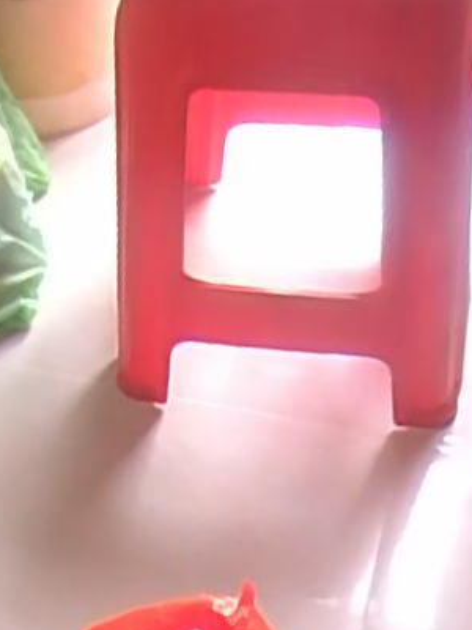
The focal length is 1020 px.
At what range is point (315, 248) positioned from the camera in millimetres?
1256

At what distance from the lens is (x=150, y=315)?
1022 mm

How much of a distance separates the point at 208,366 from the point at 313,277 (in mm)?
291

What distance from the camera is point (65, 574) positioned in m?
0.954

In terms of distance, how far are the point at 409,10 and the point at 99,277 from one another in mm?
529

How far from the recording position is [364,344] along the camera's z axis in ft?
3.252

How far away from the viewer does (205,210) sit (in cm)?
129.2

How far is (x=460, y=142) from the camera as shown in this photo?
35.62 inches

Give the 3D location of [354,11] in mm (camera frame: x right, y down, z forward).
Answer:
(87, -222, 765)

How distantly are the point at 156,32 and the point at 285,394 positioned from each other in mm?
393

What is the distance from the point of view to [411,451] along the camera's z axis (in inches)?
41.37

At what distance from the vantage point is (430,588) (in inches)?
36.10

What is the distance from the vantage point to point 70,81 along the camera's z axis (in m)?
1.437

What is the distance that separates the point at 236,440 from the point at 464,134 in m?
0.375

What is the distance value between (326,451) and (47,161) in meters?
0.588

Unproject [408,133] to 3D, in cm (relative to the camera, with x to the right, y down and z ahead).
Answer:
(14.4, -15.2, 87.0)

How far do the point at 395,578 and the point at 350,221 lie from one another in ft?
1.551

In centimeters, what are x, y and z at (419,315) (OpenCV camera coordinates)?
(17.7, 0.1, 99.4)
